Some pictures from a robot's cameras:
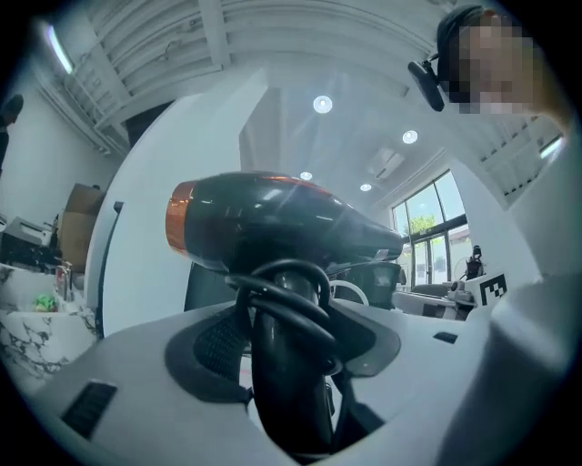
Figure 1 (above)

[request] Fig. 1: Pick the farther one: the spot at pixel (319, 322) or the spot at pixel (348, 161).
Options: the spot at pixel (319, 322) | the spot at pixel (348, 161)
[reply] the spot at pixel (348, 161)
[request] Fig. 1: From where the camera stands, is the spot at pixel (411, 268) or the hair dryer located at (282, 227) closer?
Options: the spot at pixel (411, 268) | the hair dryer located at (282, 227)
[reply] the hair dryer located at (282, 227)
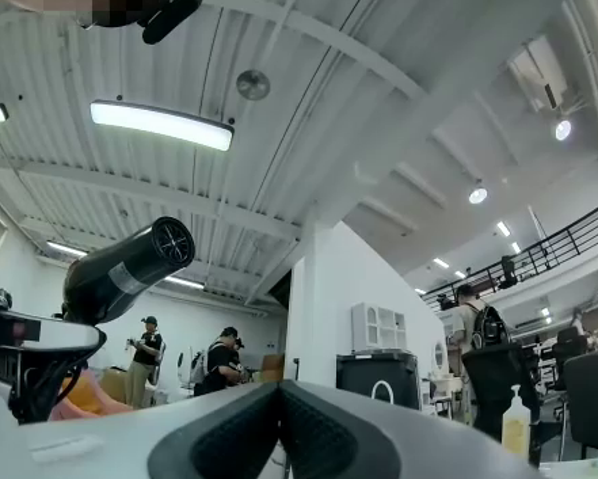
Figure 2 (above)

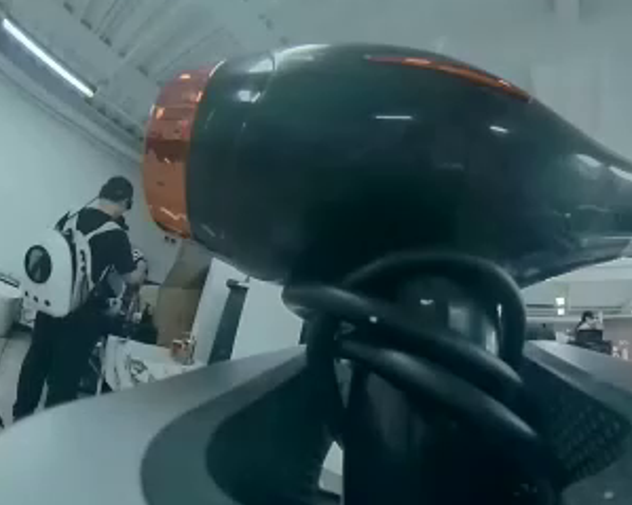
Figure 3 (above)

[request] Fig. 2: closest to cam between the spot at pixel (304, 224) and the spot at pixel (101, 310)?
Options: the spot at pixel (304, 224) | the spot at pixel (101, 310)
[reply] the spot at pixel (101, 310)
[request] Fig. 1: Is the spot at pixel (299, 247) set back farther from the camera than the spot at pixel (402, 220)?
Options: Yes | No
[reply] No
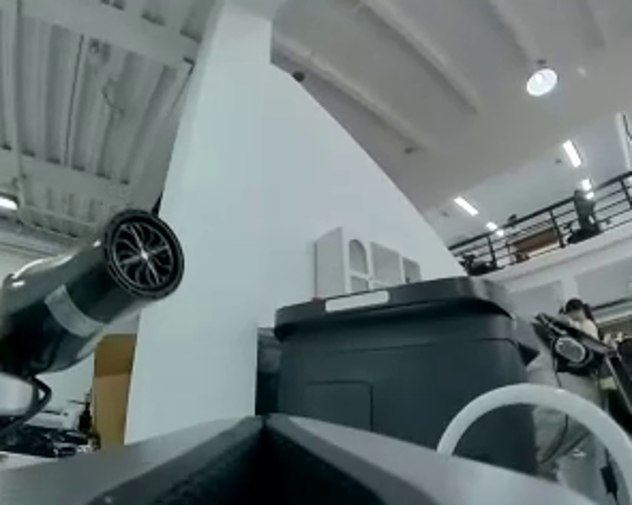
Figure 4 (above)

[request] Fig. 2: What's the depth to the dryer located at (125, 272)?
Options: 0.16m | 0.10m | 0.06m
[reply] 0.16m
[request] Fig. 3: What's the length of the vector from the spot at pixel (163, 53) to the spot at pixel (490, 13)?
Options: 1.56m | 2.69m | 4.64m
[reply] 2.69m
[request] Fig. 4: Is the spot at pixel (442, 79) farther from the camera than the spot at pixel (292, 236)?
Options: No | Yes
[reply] Yes
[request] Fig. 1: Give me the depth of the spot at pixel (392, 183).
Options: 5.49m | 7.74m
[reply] 5.49m
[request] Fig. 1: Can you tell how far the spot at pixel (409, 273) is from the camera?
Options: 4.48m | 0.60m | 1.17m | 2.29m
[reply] 4.48m
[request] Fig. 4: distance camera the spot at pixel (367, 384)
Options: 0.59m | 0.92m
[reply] 0.59m
